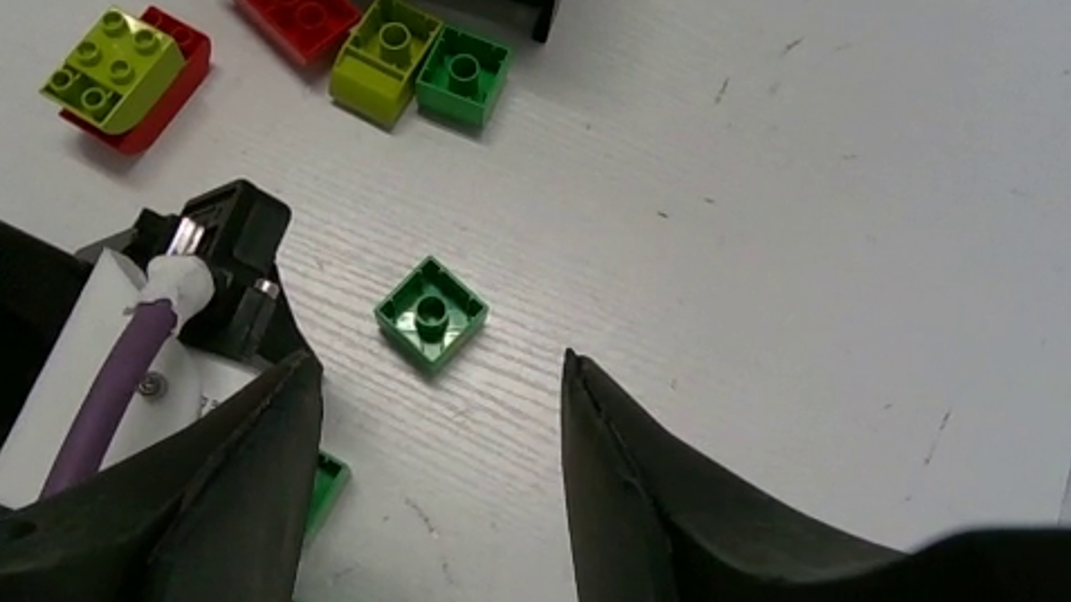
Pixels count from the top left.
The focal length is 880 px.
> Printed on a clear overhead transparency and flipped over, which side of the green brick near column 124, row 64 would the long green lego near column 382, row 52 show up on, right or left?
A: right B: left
B
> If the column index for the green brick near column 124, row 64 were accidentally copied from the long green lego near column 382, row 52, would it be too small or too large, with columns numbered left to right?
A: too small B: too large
B
